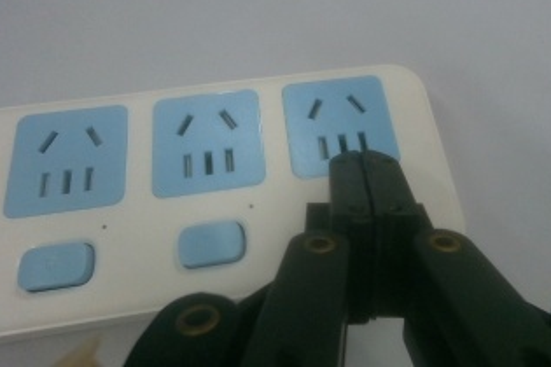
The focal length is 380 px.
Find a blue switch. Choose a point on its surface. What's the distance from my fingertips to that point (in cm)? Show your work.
Where the fingertips would meet: pixel (356, 179), depth: about 11.2 cm
Blue switch: pixel (58, 266), depth: about 10.3 cm
Forward = object depth - fingertip depth = 10.3 - 11.2 = -0.9 cm
Right of the fingertips: about -8.2 cm
Down from the fingertips: about 2.3 cm
Distance = sqrt(forward^2 + right^2 + down^2) = sqrt((-0.9)^2 + (-8.2)^2 + 2.3^2) = 8.6 cm
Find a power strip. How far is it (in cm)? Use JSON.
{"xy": [135, 196], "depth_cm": 11.3}
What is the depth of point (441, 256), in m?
0.07
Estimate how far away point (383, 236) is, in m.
0.08
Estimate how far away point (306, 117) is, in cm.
12.6
